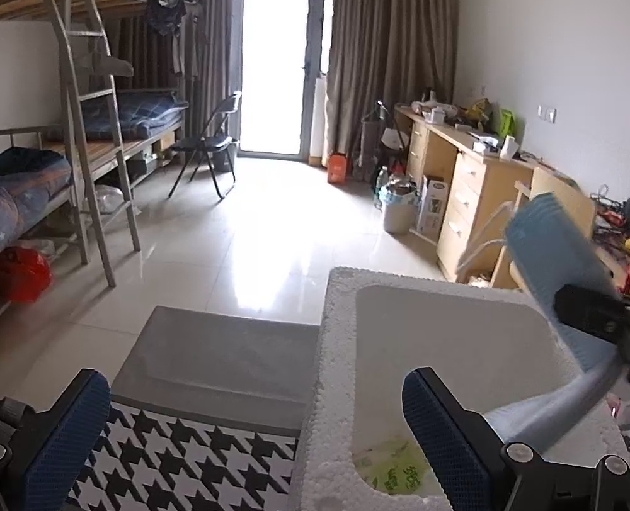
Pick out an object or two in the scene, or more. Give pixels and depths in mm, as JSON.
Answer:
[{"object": "white foam box", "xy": [331, 391], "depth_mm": 161}, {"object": "houndstooth cloth", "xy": [183, 460], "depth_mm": 267}, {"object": "green-printed packet", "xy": [391, 470], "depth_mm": 239}]

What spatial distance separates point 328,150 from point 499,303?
3.377 meters

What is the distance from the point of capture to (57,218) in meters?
1.818

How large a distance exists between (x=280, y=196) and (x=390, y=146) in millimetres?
957

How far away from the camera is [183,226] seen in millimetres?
2269

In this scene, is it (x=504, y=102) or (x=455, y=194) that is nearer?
(x=455, y=194)

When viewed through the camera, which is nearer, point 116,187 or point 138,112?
point 116,187

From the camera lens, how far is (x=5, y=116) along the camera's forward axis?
74.59 inches

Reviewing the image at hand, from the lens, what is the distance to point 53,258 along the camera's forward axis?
5.224 ft

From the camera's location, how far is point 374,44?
3.098 metres

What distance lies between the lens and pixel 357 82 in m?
3.232

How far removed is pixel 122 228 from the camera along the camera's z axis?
83.84 inches

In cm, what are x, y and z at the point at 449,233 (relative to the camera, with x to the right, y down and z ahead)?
(73.7, -12.1, 202.8)

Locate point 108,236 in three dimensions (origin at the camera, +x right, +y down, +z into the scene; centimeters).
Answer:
(-118.7, -11.3, 202.1)

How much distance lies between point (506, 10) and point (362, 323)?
2.920 meters

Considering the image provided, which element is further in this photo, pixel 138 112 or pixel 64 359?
pixel 138 112

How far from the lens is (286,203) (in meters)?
2.779

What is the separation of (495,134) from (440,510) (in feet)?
8.906
